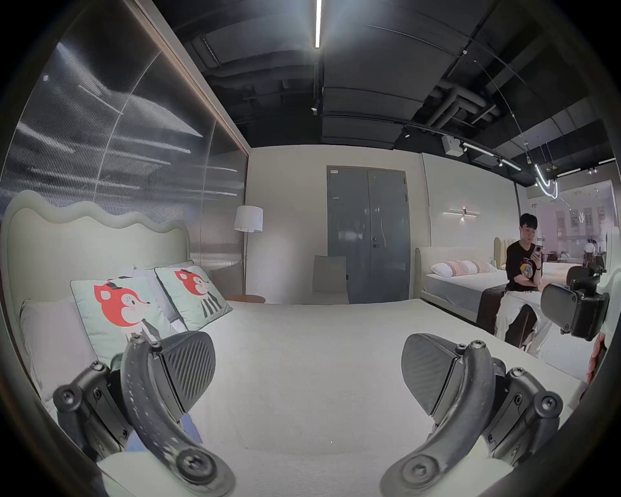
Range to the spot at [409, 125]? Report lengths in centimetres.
209.1 cm
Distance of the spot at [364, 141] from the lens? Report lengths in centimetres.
275.9 cm
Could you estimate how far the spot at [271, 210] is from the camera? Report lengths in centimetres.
291.9 cm
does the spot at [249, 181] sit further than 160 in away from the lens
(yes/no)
no
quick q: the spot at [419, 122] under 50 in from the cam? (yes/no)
no
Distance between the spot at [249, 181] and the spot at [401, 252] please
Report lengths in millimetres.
2885 mm
